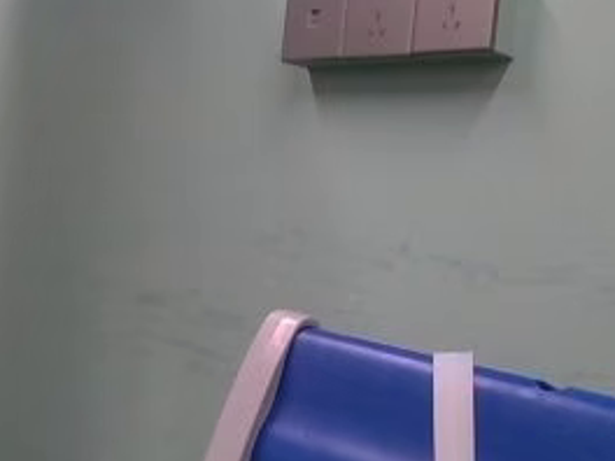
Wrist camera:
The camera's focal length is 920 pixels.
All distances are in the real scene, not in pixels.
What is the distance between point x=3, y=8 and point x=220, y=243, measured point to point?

67.9 centimeters.

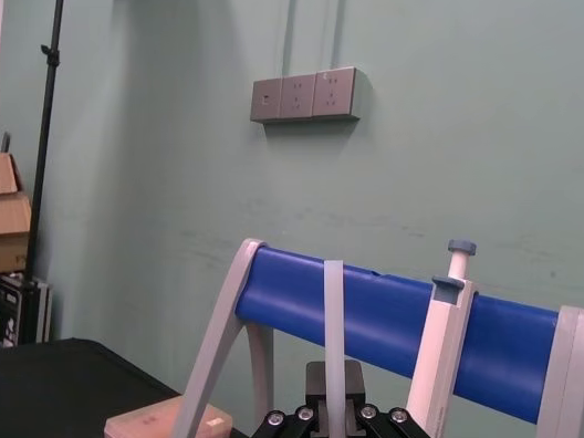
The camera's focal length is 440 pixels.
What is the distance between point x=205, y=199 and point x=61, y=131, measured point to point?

100.1 centimeters.

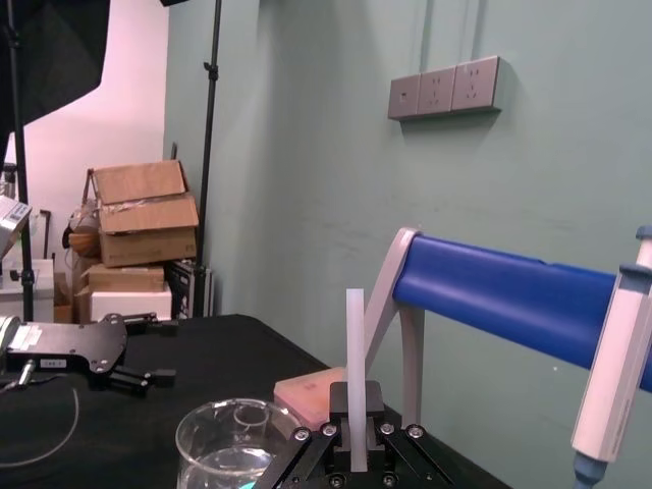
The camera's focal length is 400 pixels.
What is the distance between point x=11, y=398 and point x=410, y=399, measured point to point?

50.0 centimeters.

